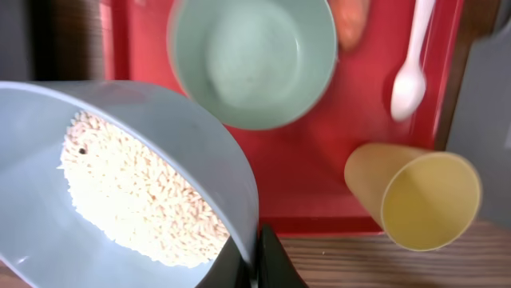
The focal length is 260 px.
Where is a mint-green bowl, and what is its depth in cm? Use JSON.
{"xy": [252, 47], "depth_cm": 22.7}
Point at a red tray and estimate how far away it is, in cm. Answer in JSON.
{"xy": [297, 153], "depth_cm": 25.5}
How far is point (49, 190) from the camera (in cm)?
12.2
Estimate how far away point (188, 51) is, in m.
0.21
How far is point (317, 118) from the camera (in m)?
0.25
